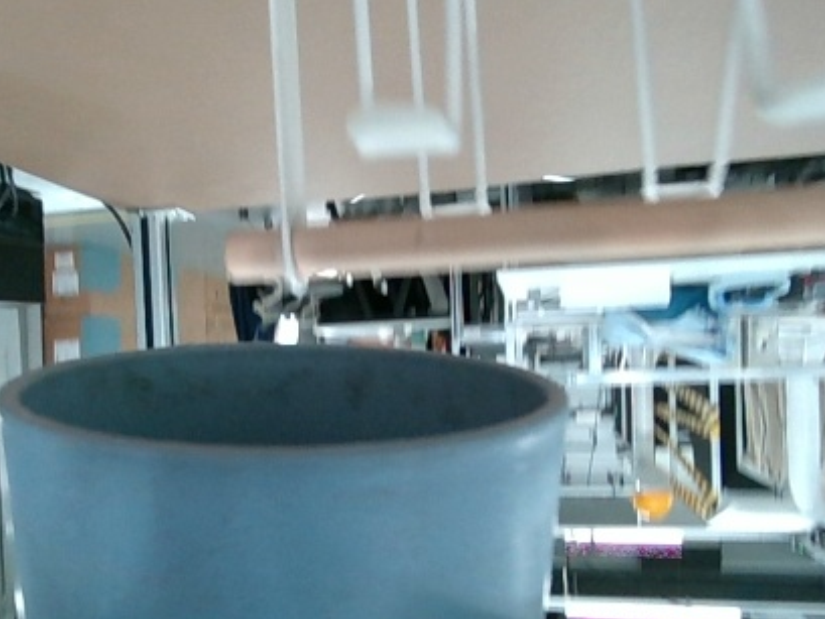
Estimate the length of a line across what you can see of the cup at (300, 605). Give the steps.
Real span ~ 6.3 cm
Opposite edges: (23, 605), (541, 605)
Span in pixels = 541 - 23 = 518 px
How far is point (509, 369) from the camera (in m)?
0.123
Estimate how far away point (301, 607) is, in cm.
7.9
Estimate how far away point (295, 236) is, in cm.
19.8
